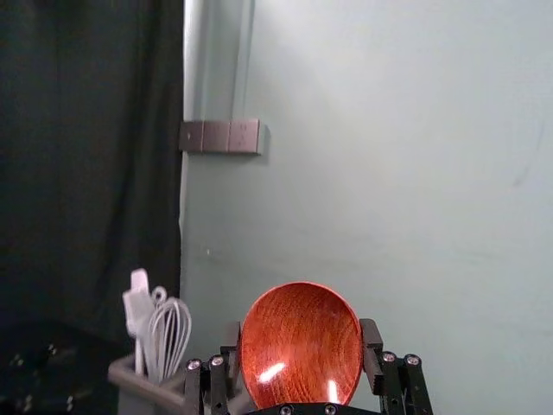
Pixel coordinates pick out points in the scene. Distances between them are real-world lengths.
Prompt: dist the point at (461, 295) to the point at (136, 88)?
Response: 94.8 centimeters

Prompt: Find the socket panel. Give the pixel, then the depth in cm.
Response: (219, 137), 93.2 centimeters

